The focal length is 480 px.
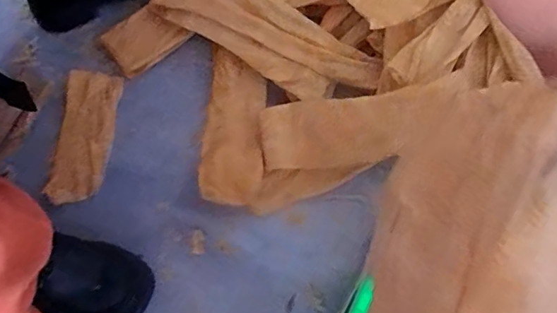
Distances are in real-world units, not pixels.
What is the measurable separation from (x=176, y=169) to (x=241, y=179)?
10.3 centimetres

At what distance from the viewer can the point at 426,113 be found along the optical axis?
19.90 inches

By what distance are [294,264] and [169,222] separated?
15.7cm

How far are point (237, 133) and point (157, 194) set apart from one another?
127mm

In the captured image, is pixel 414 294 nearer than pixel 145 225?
Yes

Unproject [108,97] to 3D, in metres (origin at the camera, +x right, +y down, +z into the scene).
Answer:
(-0.222, -0.077, 0.623)

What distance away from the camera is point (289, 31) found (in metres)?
0.601

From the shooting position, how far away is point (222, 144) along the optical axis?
58.3cm

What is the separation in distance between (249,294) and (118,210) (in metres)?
0.188

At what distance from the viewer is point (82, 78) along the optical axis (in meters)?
0.623

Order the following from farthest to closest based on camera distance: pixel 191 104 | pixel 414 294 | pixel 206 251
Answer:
pixel 191 104
pixel 206 251
pixel 414 294

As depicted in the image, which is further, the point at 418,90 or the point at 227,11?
the point at 227,11

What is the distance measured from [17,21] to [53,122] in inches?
6.95

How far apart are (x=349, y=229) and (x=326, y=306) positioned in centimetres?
9.1

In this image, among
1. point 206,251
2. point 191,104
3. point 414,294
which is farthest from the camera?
point 191,104

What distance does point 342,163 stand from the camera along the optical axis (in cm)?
55.6

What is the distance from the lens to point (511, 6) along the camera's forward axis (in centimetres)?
25.4

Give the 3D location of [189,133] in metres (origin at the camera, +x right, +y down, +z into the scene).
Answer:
(-0.117, -0.030, 0.625)

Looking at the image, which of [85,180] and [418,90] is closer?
[418,90]

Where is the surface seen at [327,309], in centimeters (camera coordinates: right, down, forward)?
(5.5, 17.2, 55.5)

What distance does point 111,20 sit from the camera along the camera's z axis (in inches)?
26.26

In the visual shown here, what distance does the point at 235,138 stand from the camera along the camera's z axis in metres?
0.583

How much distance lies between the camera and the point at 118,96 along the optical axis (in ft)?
2.053
